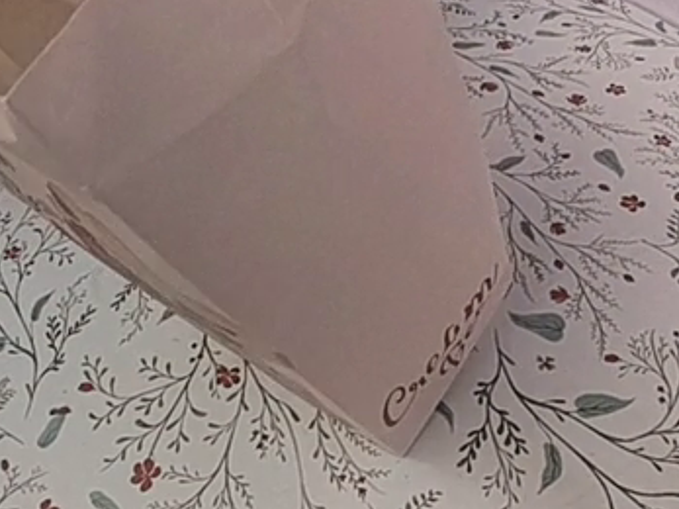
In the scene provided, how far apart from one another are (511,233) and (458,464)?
16.4 cm

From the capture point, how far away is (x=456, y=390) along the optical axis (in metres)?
0.345

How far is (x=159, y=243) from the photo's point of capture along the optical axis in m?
0.168

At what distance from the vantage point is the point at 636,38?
0.571m

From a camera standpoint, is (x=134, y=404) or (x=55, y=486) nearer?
(x=55, y=486)

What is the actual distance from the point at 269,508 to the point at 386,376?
0.101m

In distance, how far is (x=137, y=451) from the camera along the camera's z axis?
34.5 centimetres

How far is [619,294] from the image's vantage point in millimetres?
373

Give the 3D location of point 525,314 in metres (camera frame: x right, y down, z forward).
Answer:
(0.107, 0.034, 0.373)

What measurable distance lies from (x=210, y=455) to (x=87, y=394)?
0.095 meters

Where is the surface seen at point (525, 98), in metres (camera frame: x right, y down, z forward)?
(0.152, -0.127, 0.521)

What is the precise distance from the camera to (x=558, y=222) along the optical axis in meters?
0.420

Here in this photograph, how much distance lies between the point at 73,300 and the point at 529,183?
12.81 inches

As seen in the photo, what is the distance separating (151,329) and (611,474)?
0.282 metres

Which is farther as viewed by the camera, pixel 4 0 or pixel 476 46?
pixel 476 46

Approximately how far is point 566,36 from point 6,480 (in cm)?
58.4

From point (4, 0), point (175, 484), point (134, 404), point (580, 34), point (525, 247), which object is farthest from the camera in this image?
point (580, 34)

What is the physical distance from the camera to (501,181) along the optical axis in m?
0.456

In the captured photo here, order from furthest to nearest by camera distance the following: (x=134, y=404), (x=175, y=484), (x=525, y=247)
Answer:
(x=525, y=247)
(x=134, y=404)
(x=175, y=484)

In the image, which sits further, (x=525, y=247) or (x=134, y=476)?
(x=525, y=247)

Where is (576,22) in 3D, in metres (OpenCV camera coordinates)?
(0.233, -0.227, 0.601)

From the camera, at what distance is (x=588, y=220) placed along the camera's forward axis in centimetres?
41.8

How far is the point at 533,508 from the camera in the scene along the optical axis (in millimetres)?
293
